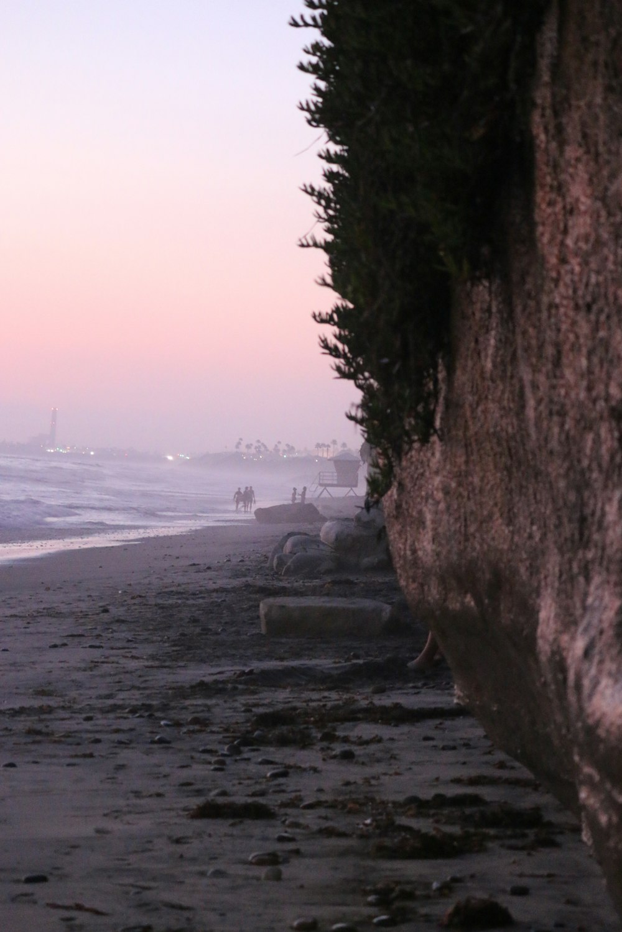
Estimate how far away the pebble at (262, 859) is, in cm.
734.8
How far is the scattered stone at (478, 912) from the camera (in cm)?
613.3
